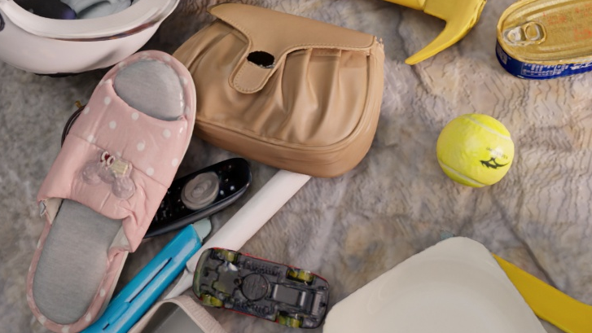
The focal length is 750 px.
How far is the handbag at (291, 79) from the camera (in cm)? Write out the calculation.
Endpoints: (173, 55), (381, 104)
True size ≈ 19.8 cm
Size in the image = sqrt((381 - 173)^2 + (104 - 55)^2) = 214 px
Depth = focal length * true size / size in the image = 750 * 19.8 / 214 = 69.4 cm
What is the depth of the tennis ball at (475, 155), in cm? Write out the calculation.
Endpoints: (436, 150), (514, 150)
True size ≈ 6.9 cm
Size in the image = 514 - 436 = 78 px
Depth = focal length * true size / size in the image = 750 * 6.9 / 78 = 66.3 cm
